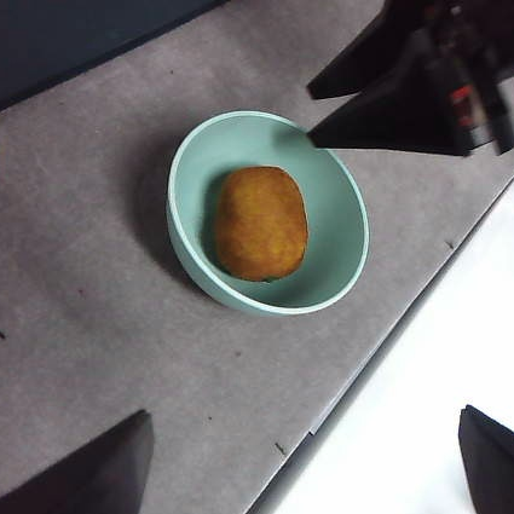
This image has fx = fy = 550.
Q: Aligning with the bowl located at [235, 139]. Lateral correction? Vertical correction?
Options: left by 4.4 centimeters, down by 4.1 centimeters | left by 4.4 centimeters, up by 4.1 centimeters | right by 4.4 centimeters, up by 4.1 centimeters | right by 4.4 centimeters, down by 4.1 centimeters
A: left by 4.4 centimeters, up by 4.1 centimeters
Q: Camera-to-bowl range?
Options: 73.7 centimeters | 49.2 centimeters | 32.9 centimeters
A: 32.9 centimeters
